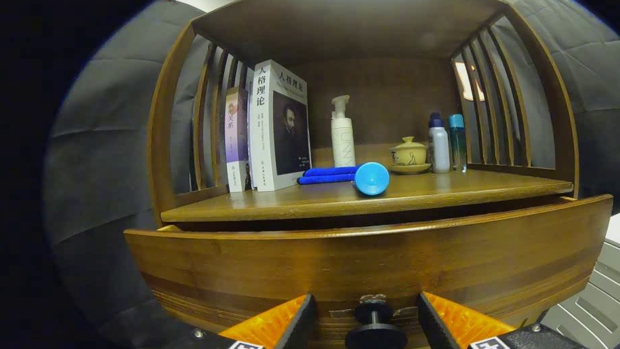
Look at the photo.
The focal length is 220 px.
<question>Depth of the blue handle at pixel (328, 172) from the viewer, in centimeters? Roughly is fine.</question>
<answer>In camera coordinates, the blue handle at pixel (328, 172) has a depth of 40cm.</answer>
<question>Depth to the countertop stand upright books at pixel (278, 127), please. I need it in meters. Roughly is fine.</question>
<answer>The countertop stand upright books at pixel (278, 127) is at a depth of 0.38m.</answer>
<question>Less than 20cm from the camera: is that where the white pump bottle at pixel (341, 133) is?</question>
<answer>No.</answer>
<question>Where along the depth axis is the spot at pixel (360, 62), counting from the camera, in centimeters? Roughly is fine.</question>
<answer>The camera sees the spot at pixel (360, 62) at a depth of 52cm.</answer>
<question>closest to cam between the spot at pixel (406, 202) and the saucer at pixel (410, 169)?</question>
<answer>Checking the spot at pixel (406, 202) against the saucer at pixel (410, 169), the one with less depth is the spot at pixel (406, 202).</answer>
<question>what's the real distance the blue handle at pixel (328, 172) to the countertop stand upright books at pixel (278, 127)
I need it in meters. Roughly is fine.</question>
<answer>As the crow flies, the blue handle at pixel (328, 172) to the countertop stand upright books at pixel (278, 127) is 0.13m.</answer>
